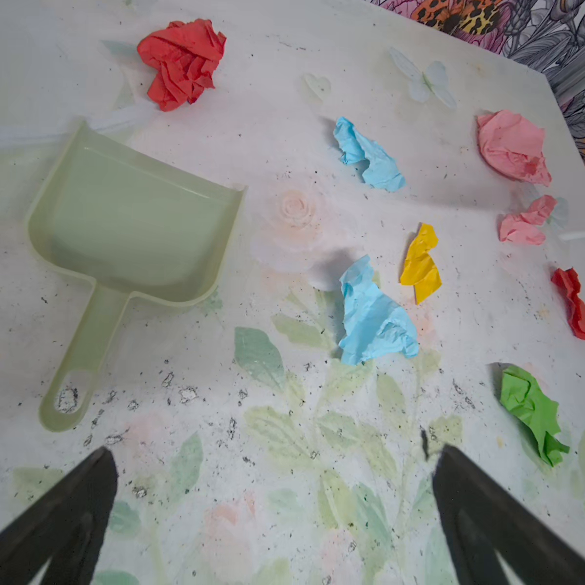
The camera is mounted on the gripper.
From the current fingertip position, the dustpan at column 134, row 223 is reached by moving 10.1 centimeters left, 1.6 centimeters up and 17.2 centimeters forward.
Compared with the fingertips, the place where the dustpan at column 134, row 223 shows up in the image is higher.
